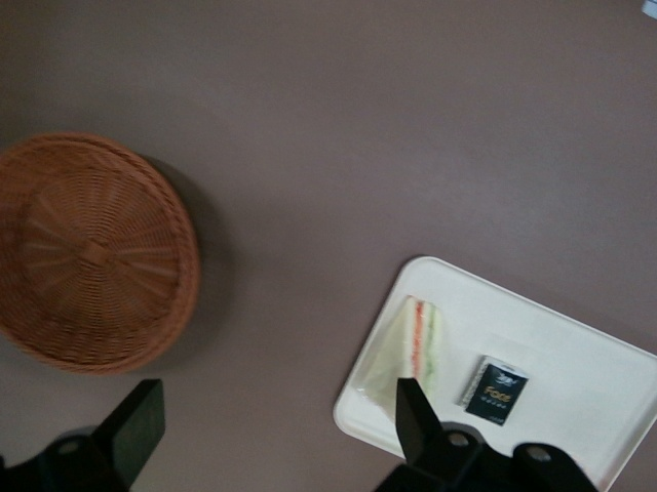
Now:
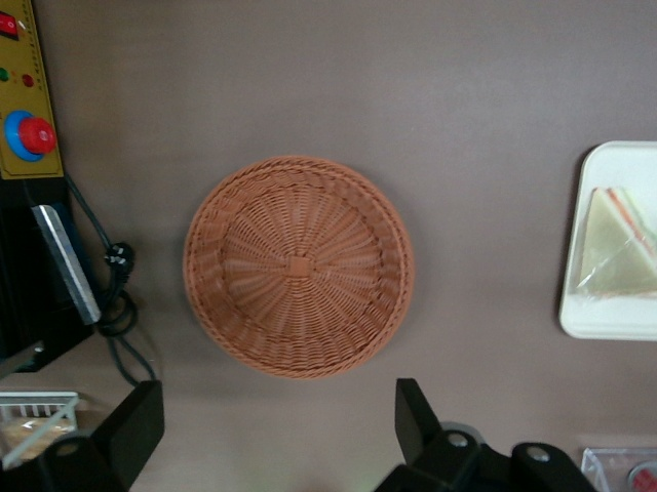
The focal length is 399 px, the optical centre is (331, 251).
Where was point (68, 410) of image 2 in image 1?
out of view
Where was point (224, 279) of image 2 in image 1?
[17, 235]
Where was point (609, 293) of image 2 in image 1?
[390, 402]
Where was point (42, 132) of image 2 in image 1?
out of view
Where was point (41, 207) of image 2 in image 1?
out of view
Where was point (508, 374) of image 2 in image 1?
[271, 442]
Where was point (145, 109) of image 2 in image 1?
out of view
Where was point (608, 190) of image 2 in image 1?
[419, 302]
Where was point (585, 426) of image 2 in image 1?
out of view
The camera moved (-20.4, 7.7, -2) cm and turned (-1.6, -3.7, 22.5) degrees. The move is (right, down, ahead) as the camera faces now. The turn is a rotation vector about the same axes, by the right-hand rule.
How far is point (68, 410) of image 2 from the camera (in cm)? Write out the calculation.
Match in image 1: out of view, so can't triangulate
Depth ≈ 60.5 cm
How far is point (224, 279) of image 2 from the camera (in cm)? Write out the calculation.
Match in image 1: (17, 235)
Lens distortion: small
Corrected for the turn = (17, 235) rotated by (1.6, 3.7, -22.5) degrees = (71, 336)
Shift in x = 71 - 224 = -153 px
Pixels from centre = 71 - 331 = -260 px
Depth = (focal length × move right - pixels from centre × move ahead) / shift = (399 × (-20.4) - (-260) × (-2)) / (-153) = (-8139.6 - 520) / (-153) = -8659.6 / (-153) = 56.6 cm
